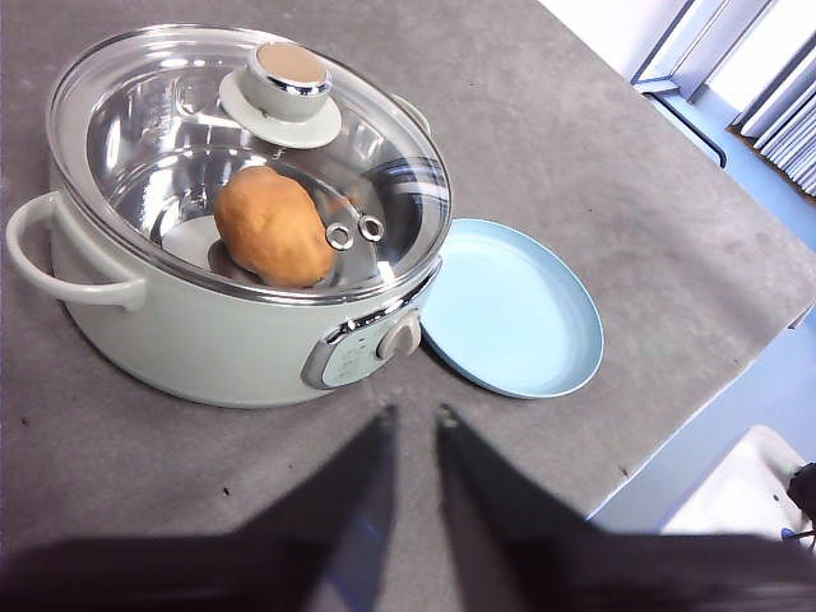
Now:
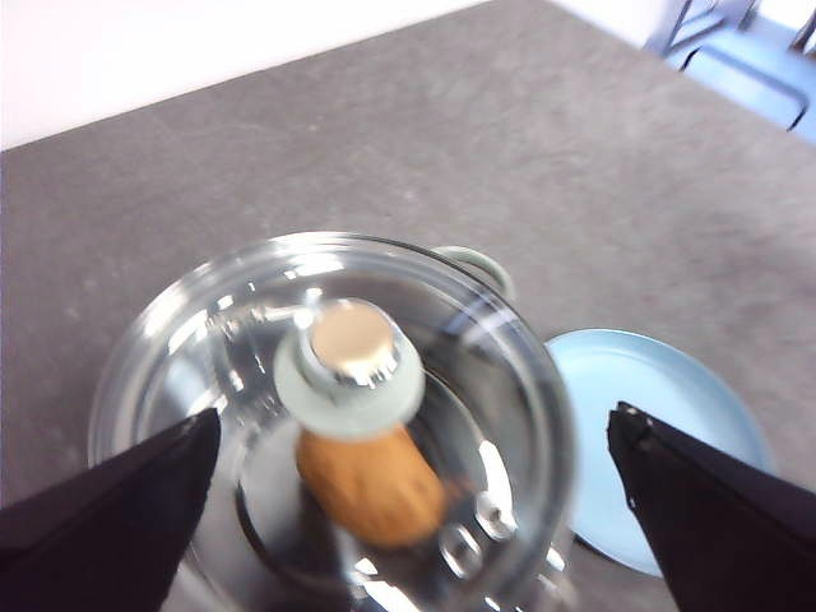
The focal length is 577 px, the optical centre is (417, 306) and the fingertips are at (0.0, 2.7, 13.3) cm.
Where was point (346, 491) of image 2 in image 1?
[254, 221]
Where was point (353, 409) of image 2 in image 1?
[278, 122]
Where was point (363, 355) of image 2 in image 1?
[296, 80]
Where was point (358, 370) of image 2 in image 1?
[290, 82]
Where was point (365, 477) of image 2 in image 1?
[273, 215]
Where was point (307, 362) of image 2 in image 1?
[252, 68]
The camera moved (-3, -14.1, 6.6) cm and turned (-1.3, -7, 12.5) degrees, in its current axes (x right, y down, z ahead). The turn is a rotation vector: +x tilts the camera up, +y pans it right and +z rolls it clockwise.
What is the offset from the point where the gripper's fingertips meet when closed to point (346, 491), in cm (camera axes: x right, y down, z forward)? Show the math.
Same point in image 1: (254, 221)
Lens distortion: small
Without the rotation = (254, 221) rotated by (1.3, 7, -12.5) degrees = (312, 239)
Parallax in y = 239 - 491 = -252 px
Pixels from centre = 239 - 306 = -67 px
Depth = (focal length * move down - pixels from centre * move ahead) / parallax = (577 * (-14.1) - (-67) * 6.6) / (-252) = (-8135.7 - (-442.2)) / (-252) = -7693.5 / (-252) = 30.5 cm
Right of the camera = (x - centre x) * depth / focal length = (346 - 417) * 30.5 / 577 = -3.8 cm
Down from the camera = (y - centre y) * depth / focal length = (491 - 306) * 30.5 / 577 = 9.8 cm
From the fingertips = (right, down, depth) - fingertips = (-3.8, 9.8, 30.5) - (0.0, 2.7, 13.3) = (-3.8, 7.1, 17.2) cm
Would closing now pinch that exact spot? no
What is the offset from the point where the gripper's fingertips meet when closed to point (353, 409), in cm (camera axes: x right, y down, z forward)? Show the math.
Same point in image 1: (278, 122)
Lens distortion: small
Without the rotation = (278, 122) rotated by (1.3, 7, -12.5) degrees = (313, 139)
Parallax in y = 139 - 409 = -270 px
Pixels from centre = 139 - 306 = -167 px
Depth = (focal length * move down - pixels from centre * move ahead) / parallax = (577 * (-14.1) - (-167) * 6.6) / (-270) = (-8135.7 - (-1102.2)) / (-270) = -7033.5 / (-270) = 26.1 cm
Right of the camera = (x - centre x) * depth / focal length = (353 - 417) * 26.1 / 577 = -2.9 cm
Down from the camera = (y - centre y) * depth / focal length = (409 - 306) * 26.1 / 577 = 4.7 cm
From the fingertips = (right, down, depth) - fingertips = (-2.9, 4.7, 26.1) - (0.0, 2.7, 13.3) = (-2.9, 2.0, 12.8) cm
Would closing now pinch that exact spot? no
